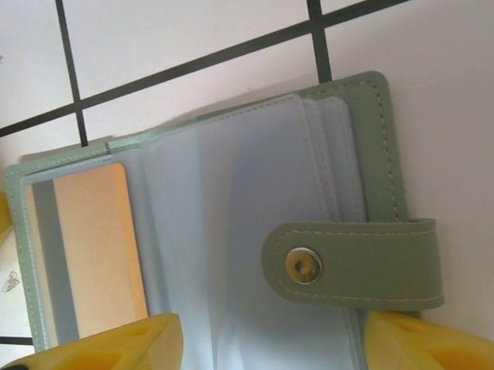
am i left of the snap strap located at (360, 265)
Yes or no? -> yes
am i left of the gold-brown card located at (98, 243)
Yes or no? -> no
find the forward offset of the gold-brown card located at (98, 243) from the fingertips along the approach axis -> around 39 mm
